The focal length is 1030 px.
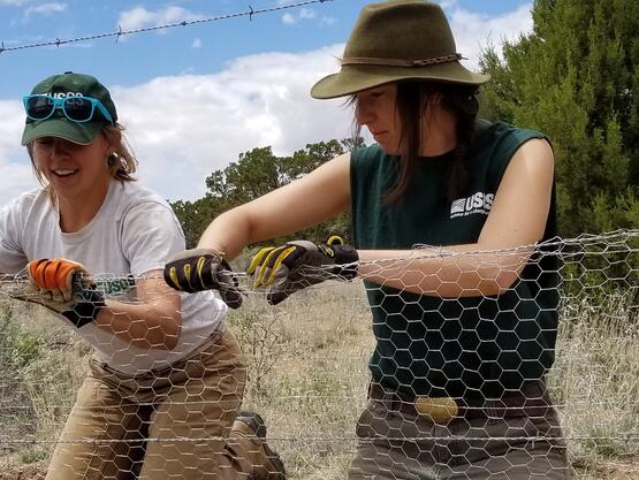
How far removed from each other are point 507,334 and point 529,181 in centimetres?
39

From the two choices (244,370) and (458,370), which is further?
(244,370)

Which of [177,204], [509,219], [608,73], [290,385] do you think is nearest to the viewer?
[509,219]

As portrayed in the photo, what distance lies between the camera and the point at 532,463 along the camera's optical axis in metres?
2.48

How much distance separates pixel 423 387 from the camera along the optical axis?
8.66 feet

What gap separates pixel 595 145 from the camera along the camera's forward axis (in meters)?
8.71

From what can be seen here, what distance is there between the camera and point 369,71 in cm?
254

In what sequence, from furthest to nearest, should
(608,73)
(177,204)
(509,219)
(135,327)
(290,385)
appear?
(177,204) → (608,73) → (290,385) → (135,327) → (509,219)

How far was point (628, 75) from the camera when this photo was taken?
8.90 metres

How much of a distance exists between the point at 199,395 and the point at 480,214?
43.1 inches

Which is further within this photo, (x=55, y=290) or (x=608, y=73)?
(x=608, y=73)

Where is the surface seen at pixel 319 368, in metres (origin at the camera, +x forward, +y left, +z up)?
(5.80, 0.00, -0.73)

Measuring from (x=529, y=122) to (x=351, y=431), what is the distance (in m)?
5.39

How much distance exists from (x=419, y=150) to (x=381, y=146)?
0.45ft

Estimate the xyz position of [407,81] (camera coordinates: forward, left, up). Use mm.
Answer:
(2539, -213, 388)

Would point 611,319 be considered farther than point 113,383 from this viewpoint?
Yes

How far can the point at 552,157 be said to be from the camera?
2.43 metres

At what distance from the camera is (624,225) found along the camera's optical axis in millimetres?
8845

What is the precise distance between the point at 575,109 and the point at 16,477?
6.11 meters

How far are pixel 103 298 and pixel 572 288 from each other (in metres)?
4.95

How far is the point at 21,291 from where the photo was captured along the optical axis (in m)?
2.80

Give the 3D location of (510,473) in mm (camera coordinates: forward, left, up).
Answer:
(2477, -461, -565)

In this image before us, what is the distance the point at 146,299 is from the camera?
274cm
